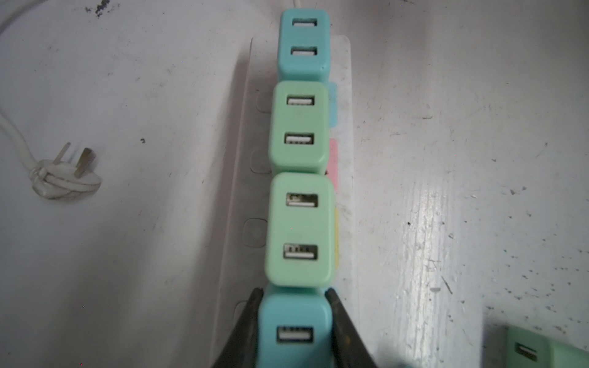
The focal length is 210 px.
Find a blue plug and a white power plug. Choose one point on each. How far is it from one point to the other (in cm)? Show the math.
Blue plug: at (293, 334), depth ≈ 7.0 cm
White power plug: at (63, 178), depth ≈ 14.1 cm
Gap in the image plane ≈ 16.4 cm
Depth gap = 14.1 − 7.0 = 7.1 cm
Straight-line distance = √(gap in the image plane² + depth gap²) = √(16.4² + 7.1²) = 17.9 cm
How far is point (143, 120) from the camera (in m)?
0.178
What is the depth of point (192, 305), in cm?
13.9
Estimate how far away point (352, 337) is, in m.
0.066
